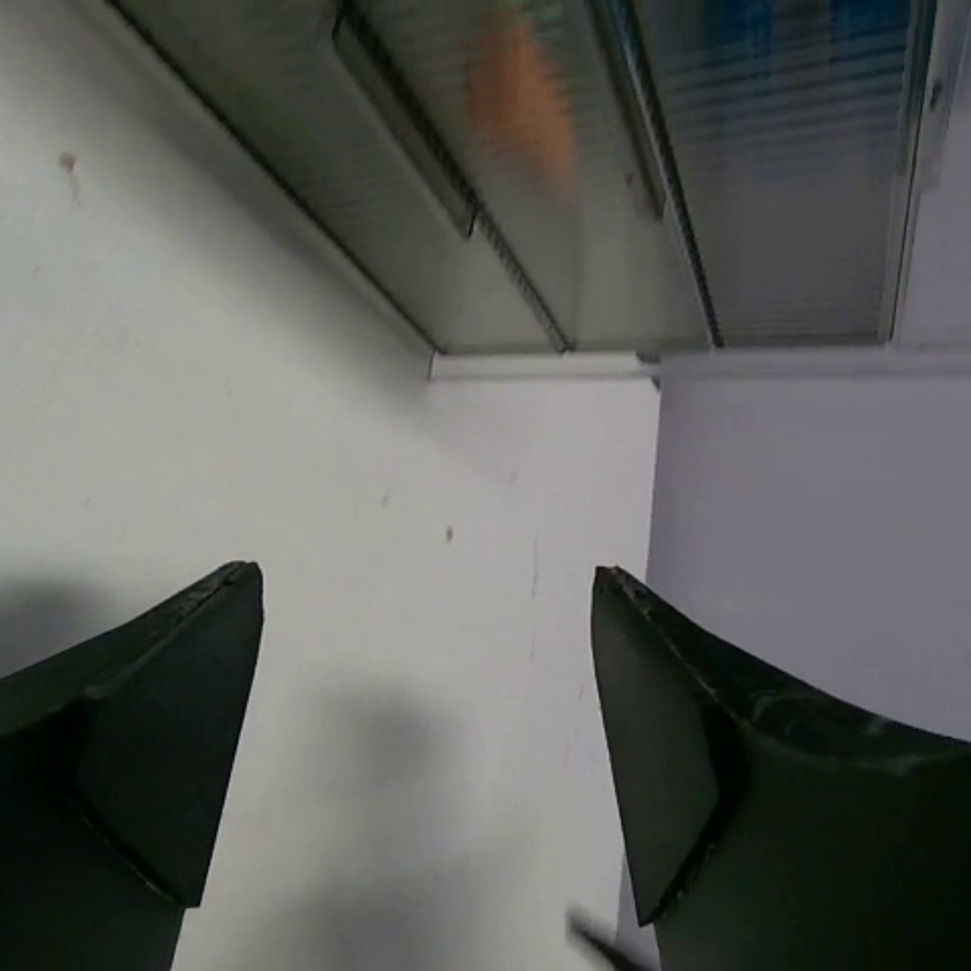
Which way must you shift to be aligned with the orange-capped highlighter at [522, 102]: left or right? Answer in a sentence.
I'm going with right.
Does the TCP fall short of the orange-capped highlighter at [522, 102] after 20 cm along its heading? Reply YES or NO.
NO.
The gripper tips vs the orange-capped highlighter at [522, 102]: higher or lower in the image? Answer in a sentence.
In the image, the gripper tips appear lower than the orange-capped highlighter at [522, 102].
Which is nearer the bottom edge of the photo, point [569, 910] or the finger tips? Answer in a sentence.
Point [569, 910] is nearer the bottom of the photo than the finger tips.
